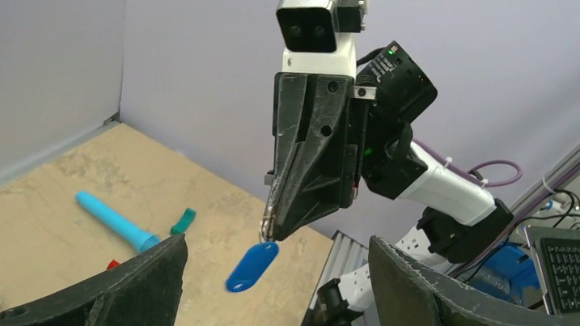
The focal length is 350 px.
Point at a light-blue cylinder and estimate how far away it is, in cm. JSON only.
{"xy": [112, 218], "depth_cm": 73.8}
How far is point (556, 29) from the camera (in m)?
0.580
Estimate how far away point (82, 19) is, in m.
0.756
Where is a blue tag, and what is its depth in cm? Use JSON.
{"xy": [260, 255], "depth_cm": 20.6}
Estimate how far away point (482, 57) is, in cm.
63.8
